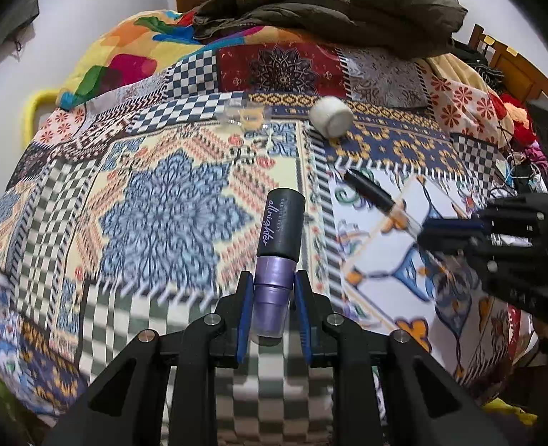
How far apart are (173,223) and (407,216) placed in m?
0.184

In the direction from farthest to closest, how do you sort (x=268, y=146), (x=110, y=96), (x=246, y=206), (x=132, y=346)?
(x=110, y=96) > (x=268, y=146) > (x=246, y=206) > (x=132, y=346)

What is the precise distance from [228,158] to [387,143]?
6.43 inches

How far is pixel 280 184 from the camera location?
16.7 cm

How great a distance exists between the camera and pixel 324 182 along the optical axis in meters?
0.169

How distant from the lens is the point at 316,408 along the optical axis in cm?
9.4

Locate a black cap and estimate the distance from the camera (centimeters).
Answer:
[276, 243], 11.2 centimeters

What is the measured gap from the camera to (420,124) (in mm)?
225

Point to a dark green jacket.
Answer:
[332,17]

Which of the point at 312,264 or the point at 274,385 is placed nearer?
the point at 274,385

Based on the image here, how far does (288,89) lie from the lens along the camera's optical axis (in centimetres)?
30.6

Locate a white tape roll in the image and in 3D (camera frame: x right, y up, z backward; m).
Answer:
[330, 115], at (0.048, 0.091, -0.168)

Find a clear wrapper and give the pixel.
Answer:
(242, 114)

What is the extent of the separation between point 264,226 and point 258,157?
3.30 inches

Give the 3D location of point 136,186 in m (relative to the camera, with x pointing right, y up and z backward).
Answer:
(-0.125, 0.033, -0.169)

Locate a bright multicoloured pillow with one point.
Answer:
[125,57]

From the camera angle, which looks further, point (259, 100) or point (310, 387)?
point (259, 100)

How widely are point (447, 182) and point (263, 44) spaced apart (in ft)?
1.038

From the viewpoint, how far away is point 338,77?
277mm

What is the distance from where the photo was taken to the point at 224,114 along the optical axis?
0.694 feet

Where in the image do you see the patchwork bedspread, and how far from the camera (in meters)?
[167, 214], 0.155 meters

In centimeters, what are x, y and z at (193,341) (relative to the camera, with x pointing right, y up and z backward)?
(-2.8, -4.1, -6.5)

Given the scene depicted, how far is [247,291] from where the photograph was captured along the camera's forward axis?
0.325ft
